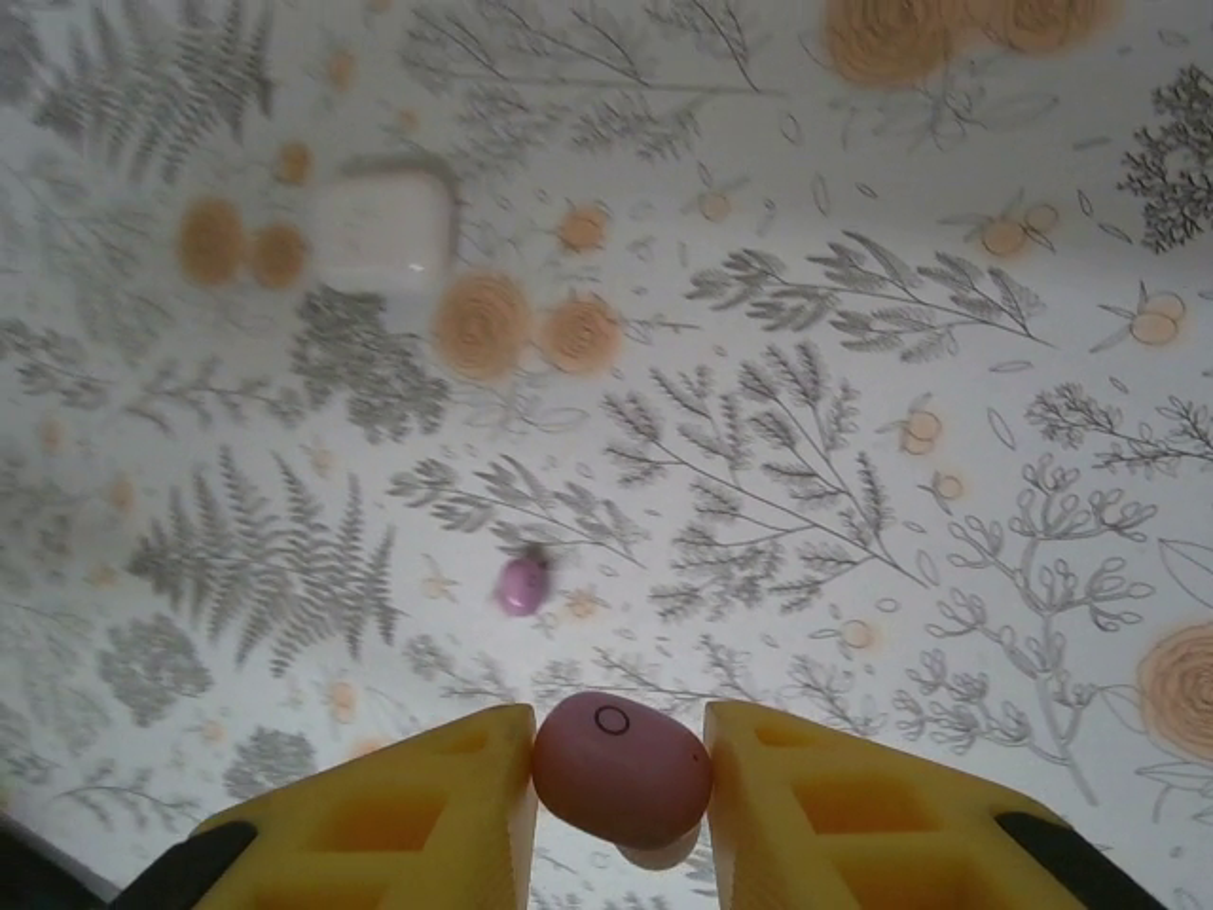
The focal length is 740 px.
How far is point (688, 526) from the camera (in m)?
0.256
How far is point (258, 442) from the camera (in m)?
0.324
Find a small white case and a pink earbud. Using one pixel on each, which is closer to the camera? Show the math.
Small white case: pixel (389, 224), depth ≈ 27.2 cm
Pink earbud: pixel (620, 768), depth ≈ 8.3 cm
Depths: 8.3 < 27.2
Closer: pink earbud
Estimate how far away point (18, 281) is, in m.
0.379
